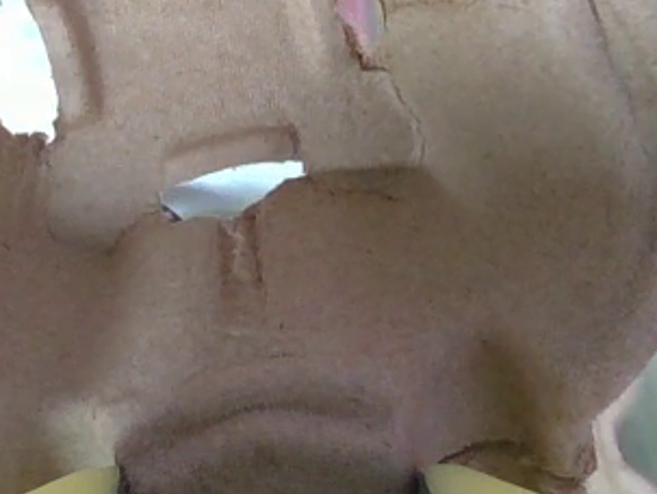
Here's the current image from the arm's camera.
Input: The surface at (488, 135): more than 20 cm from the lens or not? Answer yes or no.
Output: no
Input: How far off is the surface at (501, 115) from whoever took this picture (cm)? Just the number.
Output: 9.8
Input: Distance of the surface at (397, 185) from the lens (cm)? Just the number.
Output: 11.3
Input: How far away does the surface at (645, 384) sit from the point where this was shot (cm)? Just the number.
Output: 38.8
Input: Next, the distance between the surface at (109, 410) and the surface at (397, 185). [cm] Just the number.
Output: 4.7
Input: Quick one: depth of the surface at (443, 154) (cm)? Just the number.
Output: 10.8
